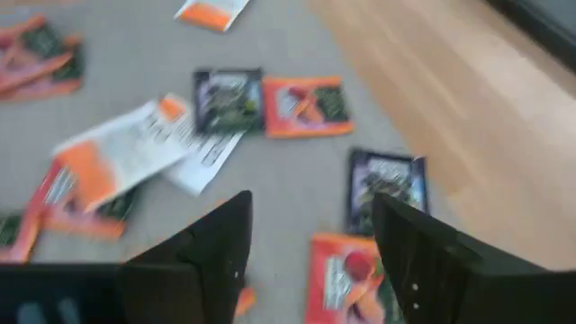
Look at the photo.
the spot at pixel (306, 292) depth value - 7.6 inches
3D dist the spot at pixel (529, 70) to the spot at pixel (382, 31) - 6.5 inches
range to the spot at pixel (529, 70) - 12.4 inches
